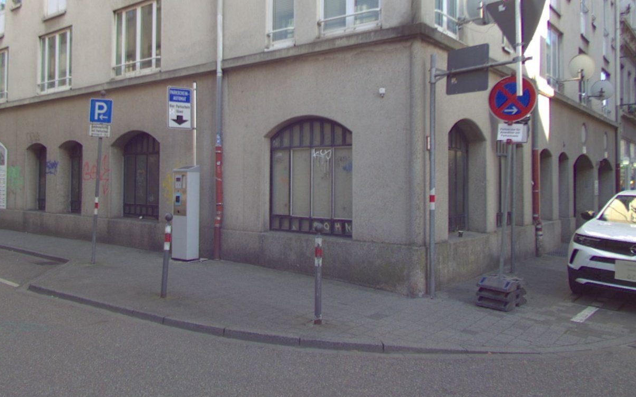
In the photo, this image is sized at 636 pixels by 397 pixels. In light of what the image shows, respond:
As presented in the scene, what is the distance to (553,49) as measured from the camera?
13467 mm

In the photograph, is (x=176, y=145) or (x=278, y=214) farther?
(x=176, y=145)

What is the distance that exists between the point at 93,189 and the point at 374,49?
7379 millimetres

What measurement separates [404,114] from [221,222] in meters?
3.80

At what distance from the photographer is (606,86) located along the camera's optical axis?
53.4 ft

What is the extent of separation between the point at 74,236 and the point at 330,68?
771cm

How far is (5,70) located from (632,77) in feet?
77.7

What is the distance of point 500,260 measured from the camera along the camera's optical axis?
996 centimetres

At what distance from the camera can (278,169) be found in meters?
9.04

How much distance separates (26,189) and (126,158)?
12.6 feet

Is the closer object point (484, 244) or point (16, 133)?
point (484, 244)

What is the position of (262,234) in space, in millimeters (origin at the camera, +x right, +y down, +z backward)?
(-960, 597, -8936)

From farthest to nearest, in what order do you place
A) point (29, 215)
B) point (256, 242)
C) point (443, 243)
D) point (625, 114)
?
point (625, 114), point (29, 215), point (256, 242), point (443, 243)

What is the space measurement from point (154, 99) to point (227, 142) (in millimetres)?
2233

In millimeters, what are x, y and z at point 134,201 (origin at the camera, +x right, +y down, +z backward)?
(-4594, 89, -12695)

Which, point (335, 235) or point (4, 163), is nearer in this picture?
point (335, 235)

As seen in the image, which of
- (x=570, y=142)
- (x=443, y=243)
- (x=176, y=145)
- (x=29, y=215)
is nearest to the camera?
(x=443, y=243)

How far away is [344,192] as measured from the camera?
8.35m

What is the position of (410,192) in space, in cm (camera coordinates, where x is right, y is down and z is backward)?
(126, -9, -754)

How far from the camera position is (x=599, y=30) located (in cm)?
1815

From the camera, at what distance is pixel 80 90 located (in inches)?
459

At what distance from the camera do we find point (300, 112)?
27.7 feet

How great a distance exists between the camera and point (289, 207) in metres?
8.93
